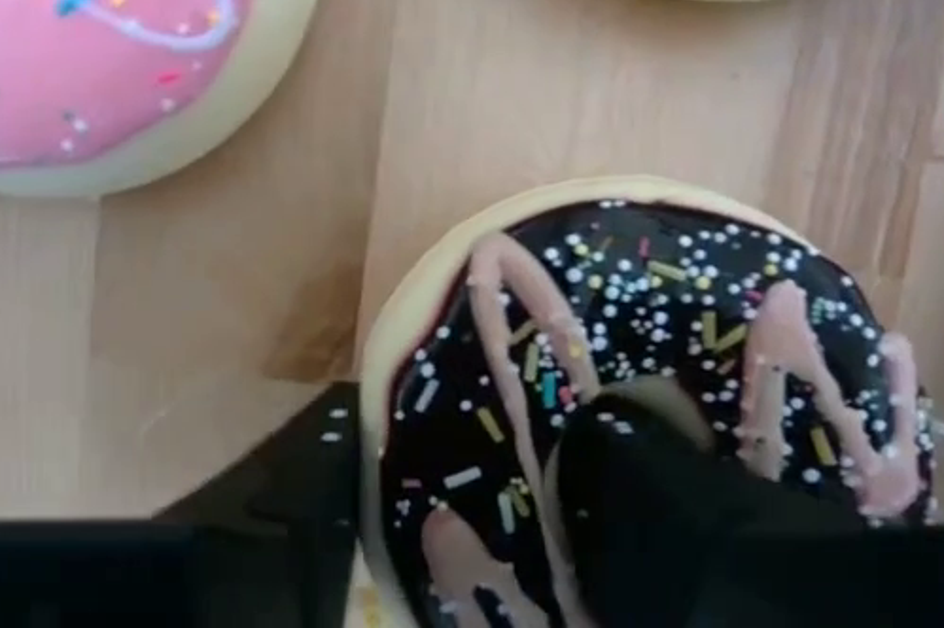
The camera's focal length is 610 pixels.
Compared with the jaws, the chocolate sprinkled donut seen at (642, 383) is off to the right.
